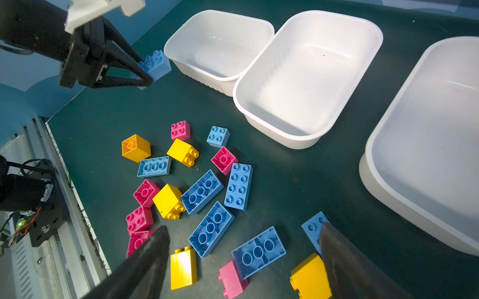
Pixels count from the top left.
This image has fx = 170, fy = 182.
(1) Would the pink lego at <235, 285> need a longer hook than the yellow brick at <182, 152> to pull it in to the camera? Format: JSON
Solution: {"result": "no"}
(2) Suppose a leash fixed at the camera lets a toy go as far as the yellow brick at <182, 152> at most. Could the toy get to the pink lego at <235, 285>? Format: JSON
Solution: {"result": "yes"}
